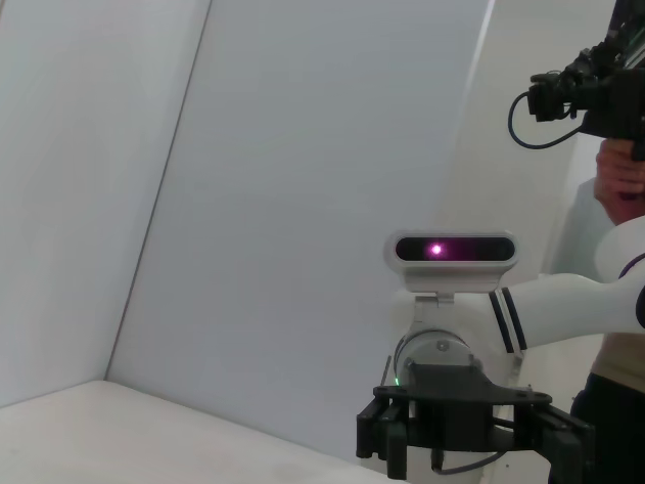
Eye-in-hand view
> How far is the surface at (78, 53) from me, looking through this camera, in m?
Approx. 0.643 m
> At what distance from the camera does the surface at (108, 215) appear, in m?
Approx. 0.771 m
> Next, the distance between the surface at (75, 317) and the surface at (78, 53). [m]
Approx. 0.313 m
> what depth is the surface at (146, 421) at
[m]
Approx. 0.772 m
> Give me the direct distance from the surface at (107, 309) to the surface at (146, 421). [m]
Approx. 0.158 m
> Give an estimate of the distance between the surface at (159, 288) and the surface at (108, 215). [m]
Approx. 0.143 m
